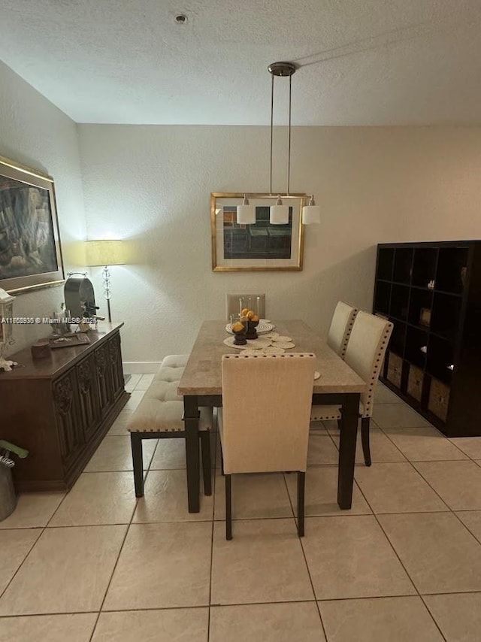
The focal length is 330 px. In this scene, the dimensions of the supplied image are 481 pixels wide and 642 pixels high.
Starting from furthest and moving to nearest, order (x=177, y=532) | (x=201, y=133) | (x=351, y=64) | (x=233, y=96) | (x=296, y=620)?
(x=201, y=133), (x=233, y=96), (x=351, y=64), (x=177, y=532), (x=296, y=620)

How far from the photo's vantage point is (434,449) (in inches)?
95.0

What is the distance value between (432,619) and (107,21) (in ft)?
10.5

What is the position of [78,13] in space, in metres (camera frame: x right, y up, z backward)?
(-0.85, 1.61, -1.75)

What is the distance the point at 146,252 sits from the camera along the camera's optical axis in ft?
11.7

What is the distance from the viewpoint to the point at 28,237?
7.92 feet

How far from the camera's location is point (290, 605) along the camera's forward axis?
1.36 m

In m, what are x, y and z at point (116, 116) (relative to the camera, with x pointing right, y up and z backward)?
(-1.15, 1.90, -3.10)

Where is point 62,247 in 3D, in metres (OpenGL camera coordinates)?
(-1.58, 0.65, -2.97)

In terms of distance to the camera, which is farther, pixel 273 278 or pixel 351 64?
pixel 273 278

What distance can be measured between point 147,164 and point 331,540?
3.48 meters

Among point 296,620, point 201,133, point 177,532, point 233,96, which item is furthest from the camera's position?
point 201,133

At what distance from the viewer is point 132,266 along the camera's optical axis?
11.8 feet

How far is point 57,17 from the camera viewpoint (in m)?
1.78

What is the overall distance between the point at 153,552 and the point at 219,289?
2.54 metres

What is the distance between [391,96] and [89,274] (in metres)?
3.26

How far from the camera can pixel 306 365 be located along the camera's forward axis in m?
1.46

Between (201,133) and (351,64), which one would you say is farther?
(201,133)

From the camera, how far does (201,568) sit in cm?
151

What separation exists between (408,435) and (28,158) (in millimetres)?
3559

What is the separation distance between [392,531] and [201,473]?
1127 mm

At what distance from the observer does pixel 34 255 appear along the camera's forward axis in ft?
8.20
